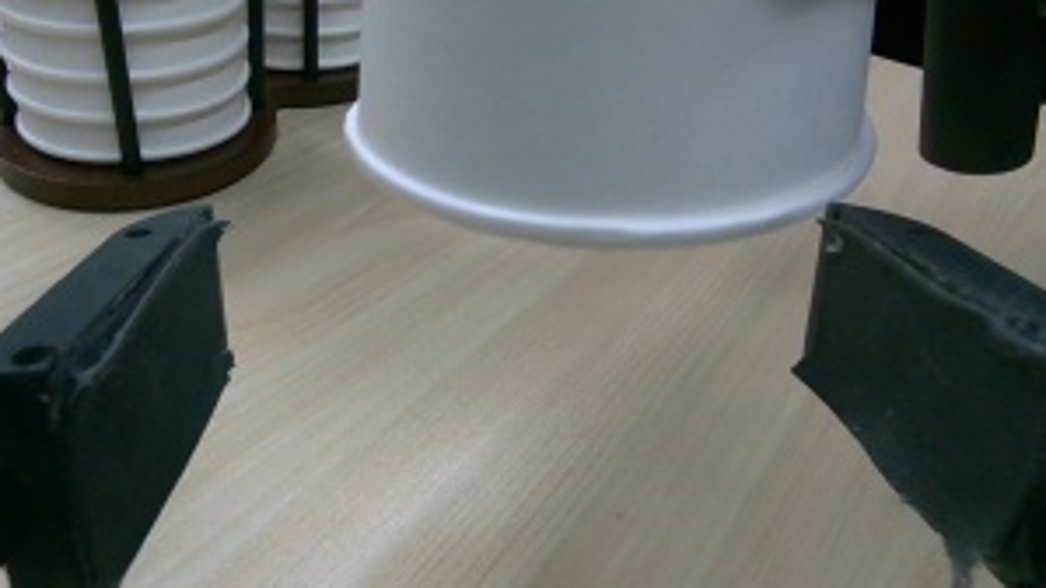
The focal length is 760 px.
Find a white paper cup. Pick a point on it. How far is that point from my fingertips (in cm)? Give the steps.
Where the fingertips would meet: at (522, 240), depth ≈ 11.4 cm
White paper cup: at (613, 71), depth ≈ 9.2 cm
Forward = object depth − fingertip depth = 9.2 − 11.4 = -2.2 cm
Right of the fingertips ≈ 0.9 cm
Down from the fingertips ≈ -2.2 cm
Distance = √(forward² + right² + down²) = √((-2.2)² + 0.9² + (-2.2)²) = 3.2 cm
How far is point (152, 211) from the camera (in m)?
0.27
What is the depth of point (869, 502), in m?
0.19
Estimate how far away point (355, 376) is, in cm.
21.1
